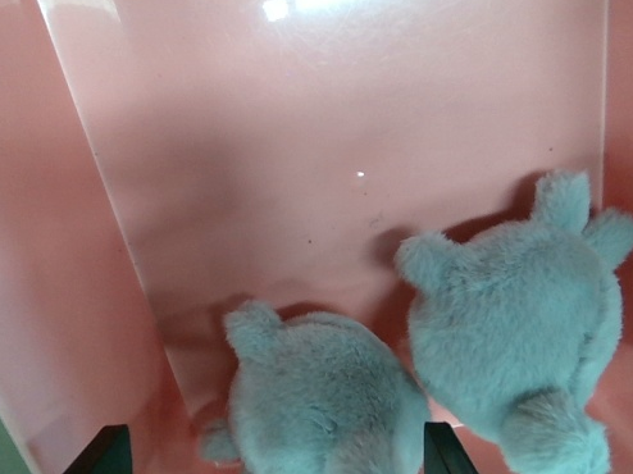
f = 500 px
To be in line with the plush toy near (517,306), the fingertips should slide 9 cm to the right.
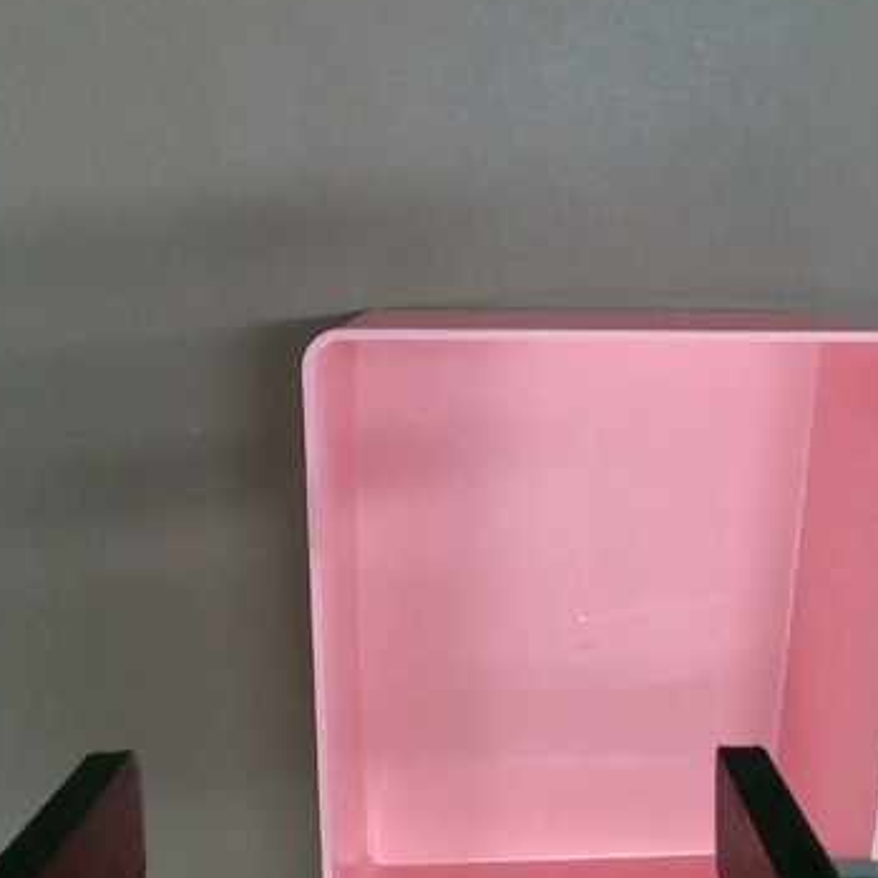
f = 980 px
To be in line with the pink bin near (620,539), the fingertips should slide 8 cm to the right.
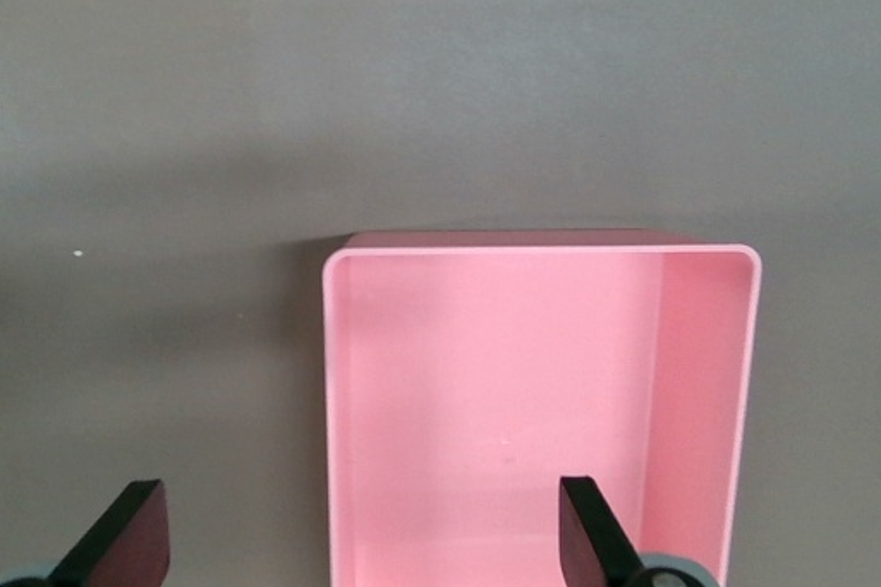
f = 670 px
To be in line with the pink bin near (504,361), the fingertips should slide 8 cm to the right.
